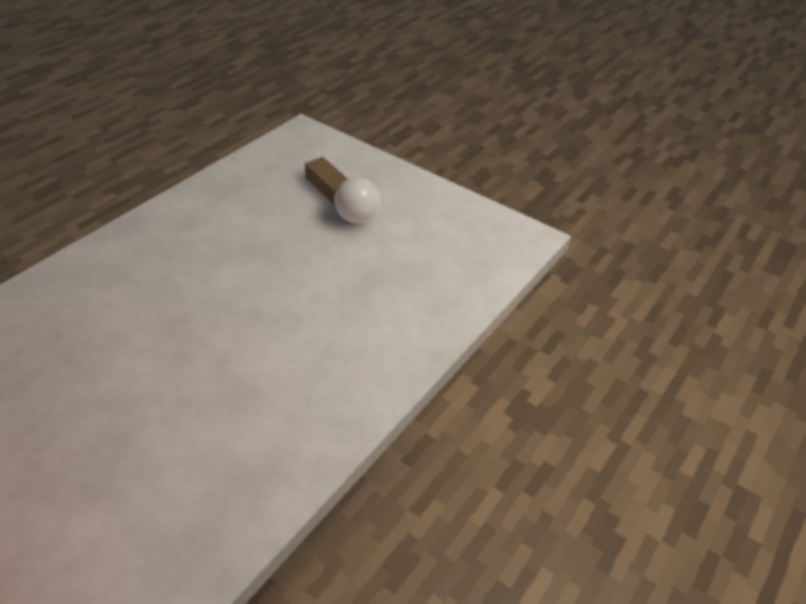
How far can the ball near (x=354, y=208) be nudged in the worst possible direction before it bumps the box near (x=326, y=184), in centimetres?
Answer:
Around 1.4 centimetres
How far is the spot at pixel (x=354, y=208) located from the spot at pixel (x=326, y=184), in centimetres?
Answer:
Around 9.2 centimetres
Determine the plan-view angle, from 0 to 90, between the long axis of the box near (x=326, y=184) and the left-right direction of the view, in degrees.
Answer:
Around 54°
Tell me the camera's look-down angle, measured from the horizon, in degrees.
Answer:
Around 45°
